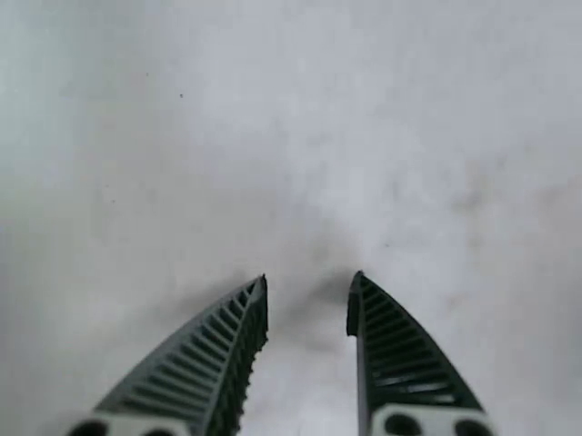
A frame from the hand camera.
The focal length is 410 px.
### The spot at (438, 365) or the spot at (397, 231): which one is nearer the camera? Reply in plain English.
The spot at (438, 365).

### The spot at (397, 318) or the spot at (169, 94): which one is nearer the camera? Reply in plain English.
The spot at (397, 318).

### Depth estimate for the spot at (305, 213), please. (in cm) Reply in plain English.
13.1 centimetres or so.

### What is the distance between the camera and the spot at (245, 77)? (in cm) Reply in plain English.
Around 12.8 centimetres.

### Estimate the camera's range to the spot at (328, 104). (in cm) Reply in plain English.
12.7 centimetres.

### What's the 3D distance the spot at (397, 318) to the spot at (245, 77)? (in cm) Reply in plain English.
Close to 8.4 centimetres.

